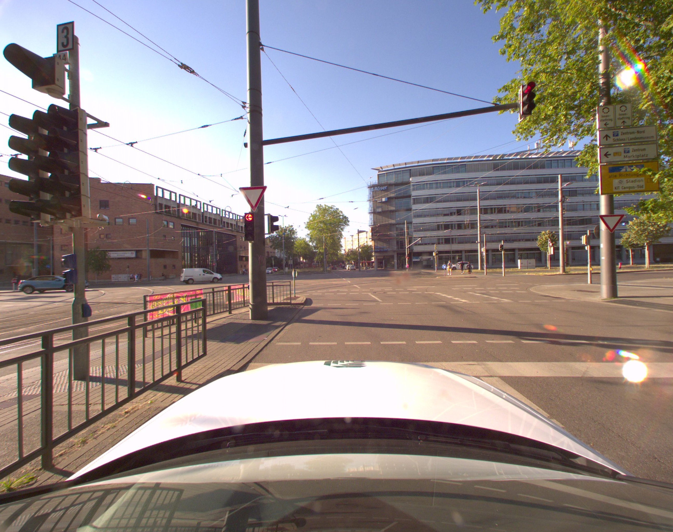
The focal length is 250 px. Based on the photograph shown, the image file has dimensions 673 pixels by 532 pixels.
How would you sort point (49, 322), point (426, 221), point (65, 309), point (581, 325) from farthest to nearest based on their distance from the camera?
point (426, 221) → point (65, 309) → point (49, 322) → point (581, 325)

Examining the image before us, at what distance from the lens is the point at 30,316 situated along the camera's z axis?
32.7 feet

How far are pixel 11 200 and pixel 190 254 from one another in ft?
106

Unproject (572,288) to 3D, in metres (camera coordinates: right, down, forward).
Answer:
(12.49, 1.30, 13.61)

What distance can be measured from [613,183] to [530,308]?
21.7 ft

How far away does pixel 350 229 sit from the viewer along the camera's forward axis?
3276cm

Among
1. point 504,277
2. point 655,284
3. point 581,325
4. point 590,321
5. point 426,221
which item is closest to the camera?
point 581,325

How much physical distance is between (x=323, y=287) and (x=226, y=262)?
63.8 m

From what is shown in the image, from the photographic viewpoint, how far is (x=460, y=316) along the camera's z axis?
742 cm

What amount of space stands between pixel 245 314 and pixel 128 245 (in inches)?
2392

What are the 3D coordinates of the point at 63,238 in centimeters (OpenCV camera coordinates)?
(-5608, -527, 5080)

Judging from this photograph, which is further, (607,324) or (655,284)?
(655,284)

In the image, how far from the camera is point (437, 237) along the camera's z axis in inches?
2324

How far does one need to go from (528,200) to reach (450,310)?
6445cm

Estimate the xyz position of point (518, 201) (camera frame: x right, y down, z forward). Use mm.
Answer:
(40359, -14041, 57195)

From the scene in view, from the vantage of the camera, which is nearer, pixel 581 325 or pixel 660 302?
pixel 581 325

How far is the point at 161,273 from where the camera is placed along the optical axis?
5511cm

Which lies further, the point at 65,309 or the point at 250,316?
the point at 65,309

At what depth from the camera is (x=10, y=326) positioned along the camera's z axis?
26.3 ft

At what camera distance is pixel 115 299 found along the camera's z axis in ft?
49.2

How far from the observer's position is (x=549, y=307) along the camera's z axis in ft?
28.3

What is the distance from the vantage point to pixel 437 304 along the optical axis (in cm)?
967

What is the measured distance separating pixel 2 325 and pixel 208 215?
2774 inches
